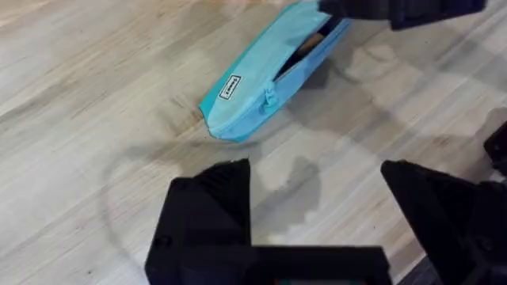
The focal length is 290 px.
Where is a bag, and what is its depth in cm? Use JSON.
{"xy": [269, 75], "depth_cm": 32.1}
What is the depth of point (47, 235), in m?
0.34
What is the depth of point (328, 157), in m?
0.42
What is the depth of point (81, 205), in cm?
35.1
